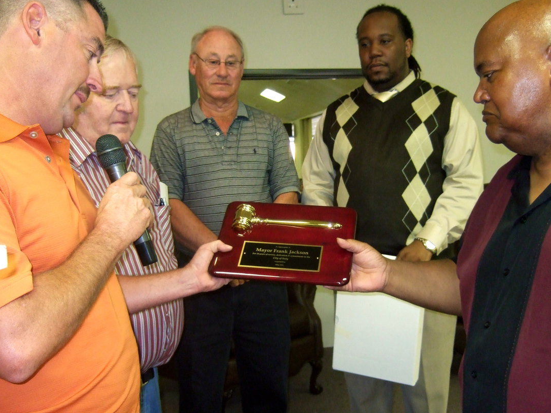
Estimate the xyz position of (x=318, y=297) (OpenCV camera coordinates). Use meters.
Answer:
(0.36, 0.76, 3.95)

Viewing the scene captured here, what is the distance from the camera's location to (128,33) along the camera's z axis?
3.42 meters

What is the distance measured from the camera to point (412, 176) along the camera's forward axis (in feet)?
6.92

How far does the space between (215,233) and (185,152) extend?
403 mm

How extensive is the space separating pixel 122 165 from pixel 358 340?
1.23 meters

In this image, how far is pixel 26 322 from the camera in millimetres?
786

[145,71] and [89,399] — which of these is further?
[145,71]

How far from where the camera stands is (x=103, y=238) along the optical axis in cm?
101

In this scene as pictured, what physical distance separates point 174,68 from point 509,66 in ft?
9.01

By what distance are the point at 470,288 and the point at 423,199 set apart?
87 cm

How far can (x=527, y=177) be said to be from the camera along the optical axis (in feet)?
4.06

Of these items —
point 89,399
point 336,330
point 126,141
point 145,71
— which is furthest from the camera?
point 145,71

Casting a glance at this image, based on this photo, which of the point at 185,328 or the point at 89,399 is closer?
the point at 89,399

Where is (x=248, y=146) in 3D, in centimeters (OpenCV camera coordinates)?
(-13, -28, 227)

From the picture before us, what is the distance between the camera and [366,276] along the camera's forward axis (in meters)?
1.49

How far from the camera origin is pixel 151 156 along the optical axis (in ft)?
7.52

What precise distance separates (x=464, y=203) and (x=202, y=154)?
120cm

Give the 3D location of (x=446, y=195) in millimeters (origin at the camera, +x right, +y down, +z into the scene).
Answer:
(759, -50, 2089)

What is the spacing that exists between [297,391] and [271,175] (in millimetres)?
1726

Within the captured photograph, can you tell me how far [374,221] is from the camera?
2095mm

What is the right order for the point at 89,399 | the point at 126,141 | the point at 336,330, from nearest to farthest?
the point at 89,399 → the point at 126,141 → the point at 336,330

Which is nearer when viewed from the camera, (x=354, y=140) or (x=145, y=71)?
(x=354, y=140)

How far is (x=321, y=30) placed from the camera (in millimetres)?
3644
